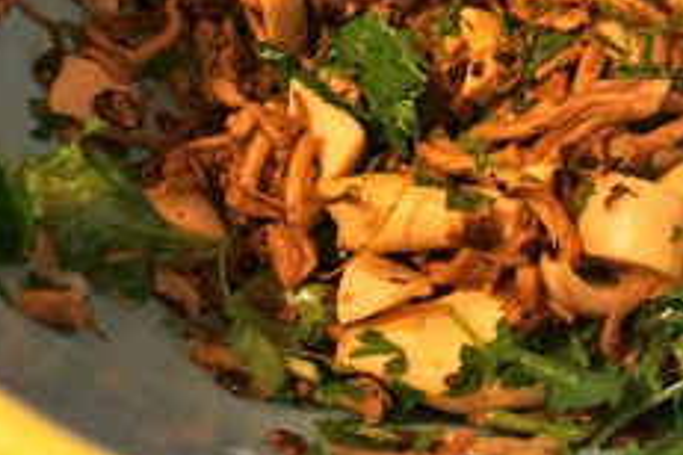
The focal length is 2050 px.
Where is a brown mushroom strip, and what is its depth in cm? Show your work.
Pixel: (583, 104)
Opposite edges: (471, 134), (666, 87)
Size in pixels = √((666 − 471)² + (134 − 87)²) = 201 px
Real size ≈ 4.3 cm
Distance from the camera = focal length × real size ÷ size in pixels = 2050 × 4.3 ÷ 201 = 43.9 cm
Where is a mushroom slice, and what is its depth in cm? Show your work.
Pixel: (403, 214)
Opposite edges: (326, 208), (515, 217)
Size in pixels = √((515 − 326)² + (217 − 208)²) = 189 px
Real size ≈ 3.9 cm
Distance from the camera = focal length × real size ÷ size in pixels = 2050 × 3.9 ÷ 189 = 42.3 cm
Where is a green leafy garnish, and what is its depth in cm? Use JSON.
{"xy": [78, 217], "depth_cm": 39.2}
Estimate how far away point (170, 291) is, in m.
0.412
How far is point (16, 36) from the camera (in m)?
0.433
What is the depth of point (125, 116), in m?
0.438
